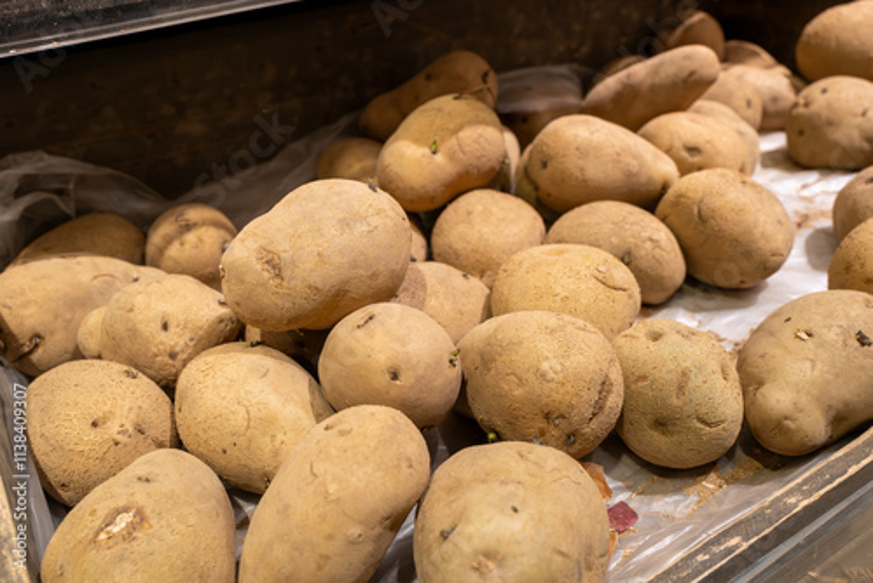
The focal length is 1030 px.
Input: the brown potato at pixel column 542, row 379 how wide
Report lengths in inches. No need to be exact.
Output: 3 inches.
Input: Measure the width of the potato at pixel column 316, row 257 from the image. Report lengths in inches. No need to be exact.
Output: 3 inches.
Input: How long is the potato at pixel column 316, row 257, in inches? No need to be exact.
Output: 4 inches.
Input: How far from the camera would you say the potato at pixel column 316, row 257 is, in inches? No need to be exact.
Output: 21 inches.
